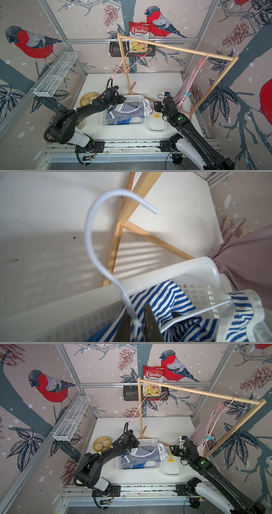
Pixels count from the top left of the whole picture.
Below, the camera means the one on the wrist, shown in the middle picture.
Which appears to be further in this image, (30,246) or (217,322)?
(217,322)

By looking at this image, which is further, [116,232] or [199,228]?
[199,228]

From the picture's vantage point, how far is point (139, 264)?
0.703 ft

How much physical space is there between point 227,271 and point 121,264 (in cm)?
34.3

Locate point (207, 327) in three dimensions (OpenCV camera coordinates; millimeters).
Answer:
(119, 112, 157)

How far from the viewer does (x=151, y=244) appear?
24.2cm

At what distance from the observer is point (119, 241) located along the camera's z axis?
18.0 cm

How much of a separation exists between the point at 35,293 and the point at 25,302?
0.040 ft

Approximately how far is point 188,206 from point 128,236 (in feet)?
1.05

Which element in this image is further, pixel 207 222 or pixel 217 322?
pixel 207 222

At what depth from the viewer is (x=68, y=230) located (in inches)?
6.20

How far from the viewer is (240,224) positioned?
501mm

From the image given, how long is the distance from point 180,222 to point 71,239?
0.32 m

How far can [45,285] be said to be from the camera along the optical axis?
0.13 m

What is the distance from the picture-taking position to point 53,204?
0.15 metres

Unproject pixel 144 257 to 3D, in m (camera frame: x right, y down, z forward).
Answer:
(0.021, 0.005, 0.225)

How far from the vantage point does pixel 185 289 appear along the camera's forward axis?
204 millimetres

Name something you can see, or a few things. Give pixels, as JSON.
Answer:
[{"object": "white wire hanger", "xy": [87, 235]}]
